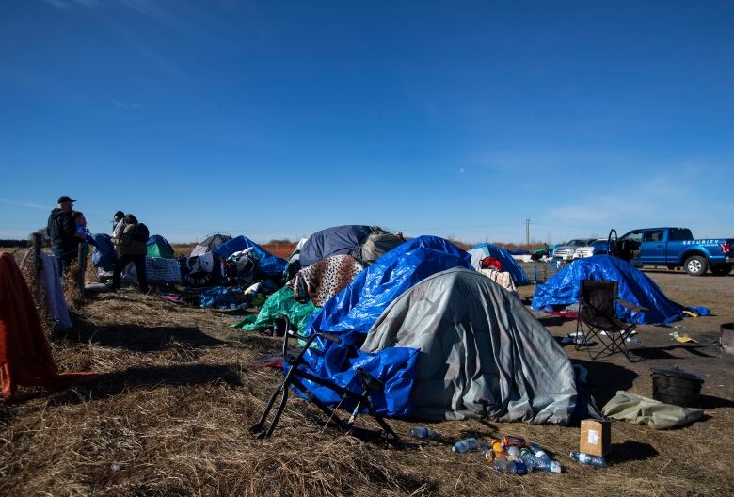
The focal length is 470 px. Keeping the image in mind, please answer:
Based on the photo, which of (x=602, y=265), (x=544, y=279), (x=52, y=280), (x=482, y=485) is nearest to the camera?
(x=482, y=485)

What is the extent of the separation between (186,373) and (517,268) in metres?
13.2

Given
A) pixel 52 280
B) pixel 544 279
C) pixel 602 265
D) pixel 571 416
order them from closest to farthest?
pixel 571 416
pixel 52 280
pixel 602 265
pixel 544 279

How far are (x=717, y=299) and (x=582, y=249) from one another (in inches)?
351

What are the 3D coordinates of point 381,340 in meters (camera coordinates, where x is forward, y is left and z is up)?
(5.16, -0.16, -1.02)

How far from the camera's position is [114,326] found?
6582 mm

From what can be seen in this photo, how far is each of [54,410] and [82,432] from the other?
595mm

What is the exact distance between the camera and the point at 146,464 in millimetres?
2889

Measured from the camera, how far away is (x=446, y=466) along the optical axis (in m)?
3.48

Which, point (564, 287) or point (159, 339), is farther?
point (564, 287)

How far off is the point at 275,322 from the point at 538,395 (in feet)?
16.3

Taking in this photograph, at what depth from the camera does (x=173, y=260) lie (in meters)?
13.0

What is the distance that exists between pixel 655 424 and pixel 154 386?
4.75 meters

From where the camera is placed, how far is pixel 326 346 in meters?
5.40

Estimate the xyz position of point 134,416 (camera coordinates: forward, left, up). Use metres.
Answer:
(3.58, 1.79, -1.29)

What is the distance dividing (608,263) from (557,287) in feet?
4.13

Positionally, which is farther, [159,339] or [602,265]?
[602,265]

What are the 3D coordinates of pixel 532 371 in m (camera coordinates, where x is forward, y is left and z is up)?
(4.89, -1.73, -1.29)

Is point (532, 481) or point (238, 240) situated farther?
point (238, 240)

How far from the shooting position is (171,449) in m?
3.09

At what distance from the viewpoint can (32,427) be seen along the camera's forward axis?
131 inches

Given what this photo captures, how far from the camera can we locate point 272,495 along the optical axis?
2635 mm

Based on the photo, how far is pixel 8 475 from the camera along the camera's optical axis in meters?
2.72
